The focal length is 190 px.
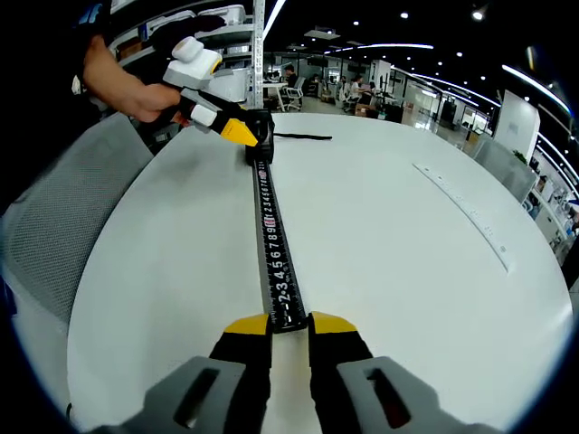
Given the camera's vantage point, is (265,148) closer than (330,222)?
No

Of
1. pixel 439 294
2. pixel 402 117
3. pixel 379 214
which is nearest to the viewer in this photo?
pixel 439 294

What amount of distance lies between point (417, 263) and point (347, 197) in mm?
120

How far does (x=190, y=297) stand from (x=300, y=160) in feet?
0.859

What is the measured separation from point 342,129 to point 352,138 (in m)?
0.082

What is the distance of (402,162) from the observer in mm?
345

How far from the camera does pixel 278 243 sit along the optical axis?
6.43 inches

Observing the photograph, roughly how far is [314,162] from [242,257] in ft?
0.688

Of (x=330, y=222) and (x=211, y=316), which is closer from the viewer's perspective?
(x=211, y=316)

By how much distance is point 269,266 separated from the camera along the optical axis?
14.5cm

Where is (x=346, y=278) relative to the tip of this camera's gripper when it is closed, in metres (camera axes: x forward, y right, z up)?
(0.028, 0.041, 0.015)

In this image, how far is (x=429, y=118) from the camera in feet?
13.327

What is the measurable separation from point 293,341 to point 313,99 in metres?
6.650

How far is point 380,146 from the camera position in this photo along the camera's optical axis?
1.326 ft

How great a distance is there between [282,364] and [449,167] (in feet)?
1.852

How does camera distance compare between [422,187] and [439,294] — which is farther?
[422,187]

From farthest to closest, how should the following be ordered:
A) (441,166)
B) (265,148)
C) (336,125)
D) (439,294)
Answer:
(336,125)
(441,166)
(265,148)
(439,294)

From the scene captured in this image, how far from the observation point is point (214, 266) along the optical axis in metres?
0.158

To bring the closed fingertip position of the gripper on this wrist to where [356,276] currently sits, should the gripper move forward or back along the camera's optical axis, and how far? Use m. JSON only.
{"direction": "forward", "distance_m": 0.030}

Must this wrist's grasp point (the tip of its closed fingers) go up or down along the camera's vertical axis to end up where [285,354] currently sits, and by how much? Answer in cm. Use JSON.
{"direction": "down", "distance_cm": 2.7}

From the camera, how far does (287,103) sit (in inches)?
159.03

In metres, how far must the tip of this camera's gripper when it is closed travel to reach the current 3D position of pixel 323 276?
0.041

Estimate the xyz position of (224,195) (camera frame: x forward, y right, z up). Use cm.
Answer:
(23.3, -8.8, 3.6)

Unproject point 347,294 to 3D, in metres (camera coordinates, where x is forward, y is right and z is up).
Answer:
(0.143, 0.044, -0.057)

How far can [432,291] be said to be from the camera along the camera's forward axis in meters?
0.139

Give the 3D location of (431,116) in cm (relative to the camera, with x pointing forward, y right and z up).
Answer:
(405.9, 424.3, 331.3)

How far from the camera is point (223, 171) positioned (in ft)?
0.921
